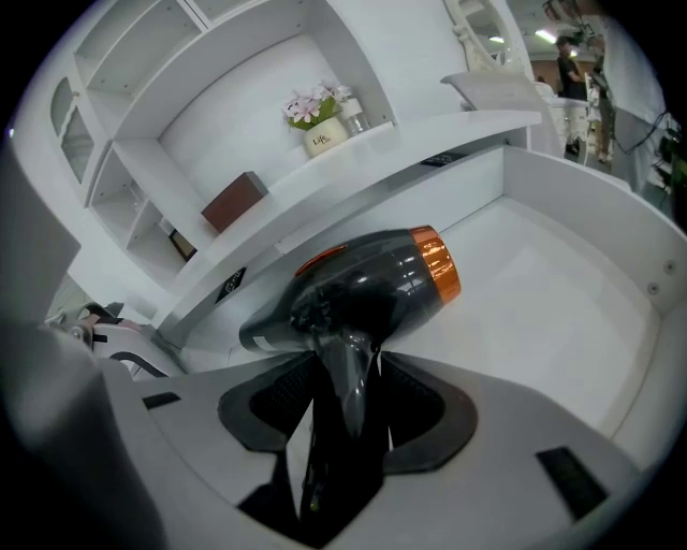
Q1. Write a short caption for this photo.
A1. A gripper holds a dark hair dryer with an orange end over an open white drawer.

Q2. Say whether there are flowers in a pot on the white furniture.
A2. Yes, there are.

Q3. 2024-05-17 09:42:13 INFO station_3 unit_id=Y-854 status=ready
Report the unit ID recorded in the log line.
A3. Y-854

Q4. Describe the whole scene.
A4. A fisheye view shows a gripper holding a dark hair dryer above an open white drawer. Behind it is white shelving with a pot of pink flowers and a reddish-brown box. In the background at the upper right, a person in dark clothing stands in a brightly lit room.

Q5. which one is more distant the spot at pixel 424,223 or the hair dryer located at 365,285
Answer in a sentence.
A5. The spot at pixel 424,223 sits farther back.

